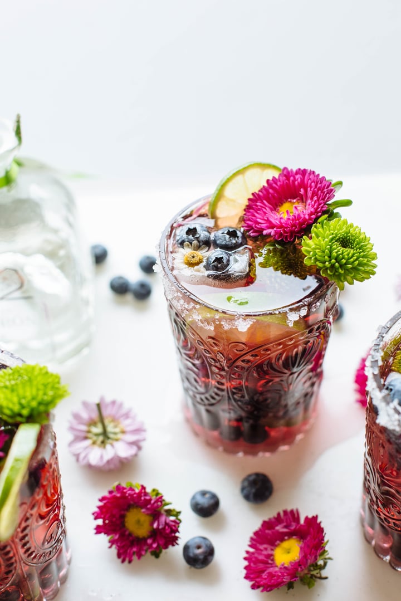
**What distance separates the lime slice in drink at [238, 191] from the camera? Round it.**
0.57 metres

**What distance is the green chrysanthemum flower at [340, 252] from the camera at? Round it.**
0.52 metres

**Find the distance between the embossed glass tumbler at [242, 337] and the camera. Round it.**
0.54 metres

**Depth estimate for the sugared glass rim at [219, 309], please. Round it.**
0.53 metres

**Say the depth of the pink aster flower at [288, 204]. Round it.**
0.56 metres

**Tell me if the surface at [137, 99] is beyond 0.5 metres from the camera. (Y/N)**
Y

